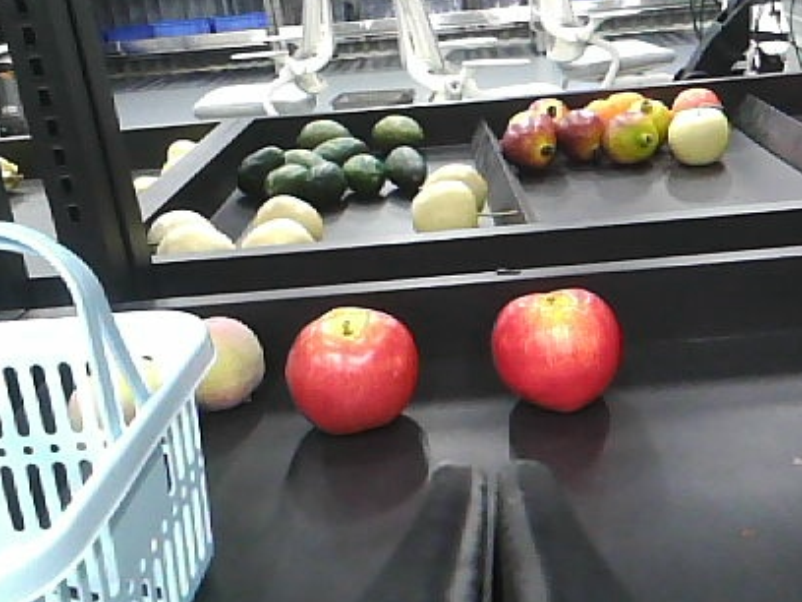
**How far away is the basket at pixel <42, 547> from the hand's fingertips? No need to be exact.**
29 cm

